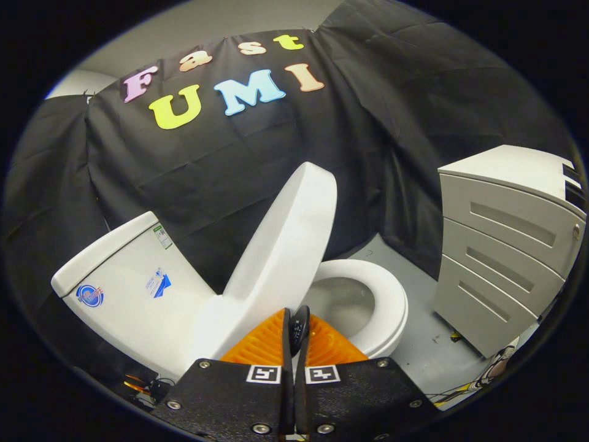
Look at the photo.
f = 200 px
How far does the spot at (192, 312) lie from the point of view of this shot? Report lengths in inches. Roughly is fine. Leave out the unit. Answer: 13
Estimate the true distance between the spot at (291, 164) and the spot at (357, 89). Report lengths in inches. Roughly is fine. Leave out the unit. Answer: 25
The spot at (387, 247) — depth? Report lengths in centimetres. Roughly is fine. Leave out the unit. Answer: 99
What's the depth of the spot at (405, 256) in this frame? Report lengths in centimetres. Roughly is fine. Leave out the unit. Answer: 87
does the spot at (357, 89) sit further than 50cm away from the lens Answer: yes
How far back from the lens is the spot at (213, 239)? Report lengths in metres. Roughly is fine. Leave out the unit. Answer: 0.96
